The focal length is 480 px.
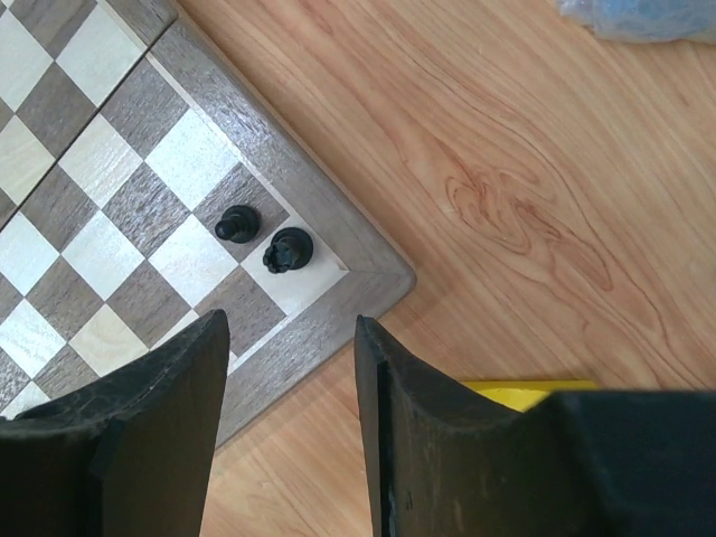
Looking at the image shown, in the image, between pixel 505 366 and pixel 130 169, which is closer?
pixel 130 169

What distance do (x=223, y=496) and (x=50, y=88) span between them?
0.217 m

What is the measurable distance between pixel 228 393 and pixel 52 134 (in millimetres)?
138

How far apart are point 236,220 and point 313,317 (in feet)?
0.168

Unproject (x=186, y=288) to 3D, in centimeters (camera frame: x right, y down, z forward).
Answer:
(-7.5, 0.9, 20.4)

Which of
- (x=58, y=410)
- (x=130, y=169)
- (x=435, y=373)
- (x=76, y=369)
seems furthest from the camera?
(x=76, y=369)

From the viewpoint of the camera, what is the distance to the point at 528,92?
201mm

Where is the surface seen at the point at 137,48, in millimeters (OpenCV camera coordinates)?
(-89, -89, 185)

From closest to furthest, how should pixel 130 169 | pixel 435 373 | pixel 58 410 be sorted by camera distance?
pixel 58 410 < pixel 435 373 < pixel 130 169

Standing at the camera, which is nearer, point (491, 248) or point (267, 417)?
point (491, 248)

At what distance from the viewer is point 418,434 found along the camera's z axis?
0.064 meters

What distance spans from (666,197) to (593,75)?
0.187 feet

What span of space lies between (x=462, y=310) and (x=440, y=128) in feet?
0.263

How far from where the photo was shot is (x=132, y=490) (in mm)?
65

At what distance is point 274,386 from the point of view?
210 millimetres

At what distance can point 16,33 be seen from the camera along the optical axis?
0.188 metres

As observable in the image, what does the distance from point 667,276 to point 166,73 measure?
222 millimetres

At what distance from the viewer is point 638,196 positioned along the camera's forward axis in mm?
205

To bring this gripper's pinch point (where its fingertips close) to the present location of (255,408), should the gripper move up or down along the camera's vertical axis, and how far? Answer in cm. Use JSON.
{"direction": "down", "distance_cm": 4.6}

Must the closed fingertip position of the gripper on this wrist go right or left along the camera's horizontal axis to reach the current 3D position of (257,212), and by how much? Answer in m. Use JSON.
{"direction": "left", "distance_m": 0.020}

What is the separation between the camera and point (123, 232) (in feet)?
0.660

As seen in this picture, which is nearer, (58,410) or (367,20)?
(58,410)

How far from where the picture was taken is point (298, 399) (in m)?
0.237

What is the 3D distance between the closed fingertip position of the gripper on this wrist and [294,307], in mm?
54

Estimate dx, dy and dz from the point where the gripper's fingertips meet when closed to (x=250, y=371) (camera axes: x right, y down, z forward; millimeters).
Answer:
(-27, 29, 61)

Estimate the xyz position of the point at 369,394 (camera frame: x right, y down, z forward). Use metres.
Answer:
(0.002, 0.028, 0.106)

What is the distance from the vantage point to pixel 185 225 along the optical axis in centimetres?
19.8
